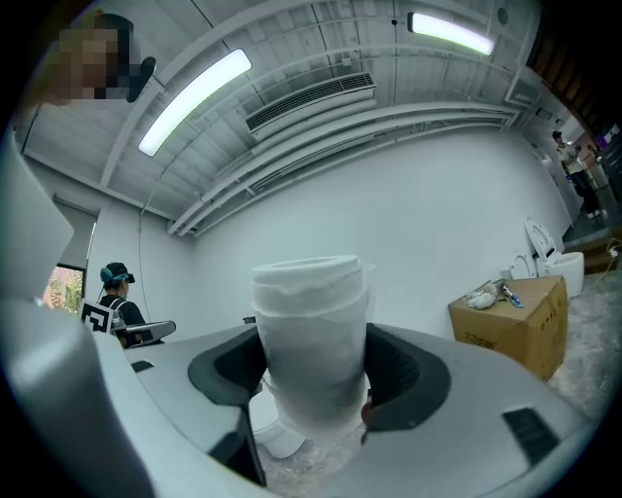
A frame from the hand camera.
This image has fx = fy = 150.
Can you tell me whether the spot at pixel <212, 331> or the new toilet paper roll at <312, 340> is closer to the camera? new toilet paper roll at <312, 340>
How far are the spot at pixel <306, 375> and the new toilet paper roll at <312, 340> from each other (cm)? 3.1
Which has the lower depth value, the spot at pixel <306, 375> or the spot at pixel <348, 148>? spot at pixel <306, 375>
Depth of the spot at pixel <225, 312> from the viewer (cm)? 177.3
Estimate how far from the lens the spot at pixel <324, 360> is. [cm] 7.5
